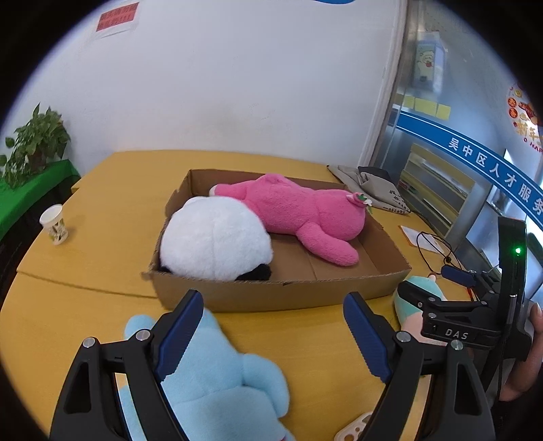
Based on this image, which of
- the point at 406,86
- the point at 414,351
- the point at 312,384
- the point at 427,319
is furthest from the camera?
the point at 406,86

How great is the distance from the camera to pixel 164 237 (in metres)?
0.248

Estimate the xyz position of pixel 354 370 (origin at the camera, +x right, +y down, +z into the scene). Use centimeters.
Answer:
(12.0, 19.8, 24.1)

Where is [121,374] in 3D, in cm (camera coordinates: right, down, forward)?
(-19.4, 18.0, 17.0)

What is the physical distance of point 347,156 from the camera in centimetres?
101.2

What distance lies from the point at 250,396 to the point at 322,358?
0.462 ft

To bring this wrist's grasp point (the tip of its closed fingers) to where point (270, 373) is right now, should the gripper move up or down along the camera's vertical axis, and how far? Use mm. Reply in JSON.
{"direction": "down", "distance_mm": 113}

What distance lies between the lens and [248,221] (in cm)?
28.0

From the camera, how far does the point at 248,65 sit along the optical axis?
65.4cm

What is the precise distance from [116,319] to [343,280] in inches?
13.47

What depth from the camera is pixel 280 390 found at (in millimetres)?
175

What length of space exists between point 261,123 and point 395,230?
70.4cm

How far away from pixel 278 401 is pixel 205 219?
22.8 centimetres

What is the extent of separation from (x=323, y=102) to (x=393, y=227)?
0.641 meters

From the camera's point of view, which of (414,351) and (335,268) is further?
(335,268)

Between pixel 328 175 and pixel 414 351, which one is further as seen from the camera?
pixel 328 175

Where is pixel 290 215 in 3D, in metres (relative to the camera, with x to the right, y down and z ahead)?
(0.037, -0.040, 0.422)

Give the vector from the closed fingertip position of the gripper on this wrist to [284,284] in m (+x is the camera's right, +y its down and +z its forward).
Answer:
(0.016, 0.026, 0.125)

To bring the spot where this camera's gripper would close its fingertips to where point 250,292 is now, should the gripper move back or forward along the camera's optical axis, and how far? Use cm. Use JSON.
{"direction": "forward", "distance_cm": 12.5}

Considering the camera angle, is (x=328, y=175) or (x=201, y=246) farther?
(x=328, y=175)

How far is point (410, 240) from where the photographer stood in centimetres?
57.1

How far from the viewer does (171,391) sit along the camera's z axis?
132 mm

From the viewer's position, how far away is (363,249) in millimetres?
483

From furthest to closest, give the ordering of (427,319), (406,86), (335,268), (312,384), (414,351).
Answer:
(406,86) → (335,268) → (312,384) → (427,319) → (414,351)

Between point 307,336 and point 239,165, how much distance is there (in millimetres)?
671

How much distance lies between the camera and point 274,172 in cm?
78.0

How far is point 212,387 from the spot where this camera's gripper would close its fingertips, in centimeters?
11.6
